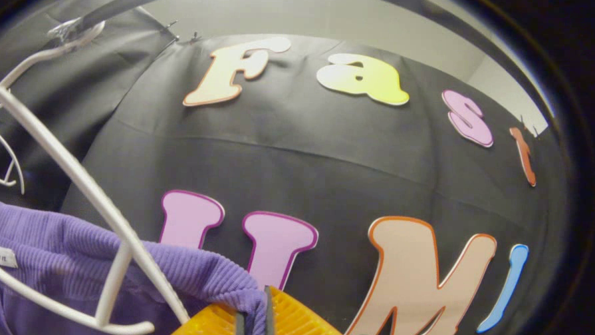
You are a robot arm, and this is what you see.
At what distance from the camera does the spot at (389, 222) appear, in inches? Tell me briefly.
The spot at (389, 222) sits 11.4 inches from the camera.
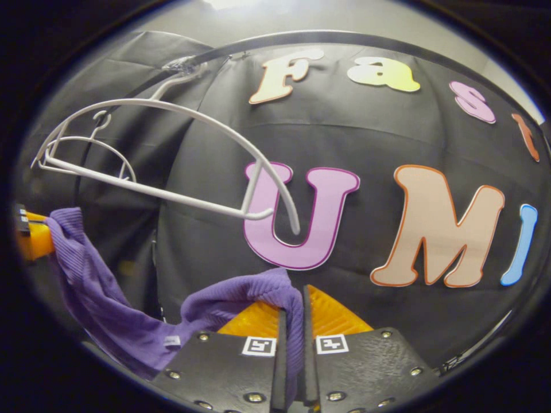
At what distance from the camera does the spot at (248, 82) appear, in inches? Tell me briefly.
The spot at (248, 82) sits 22.7 inches from the camera.
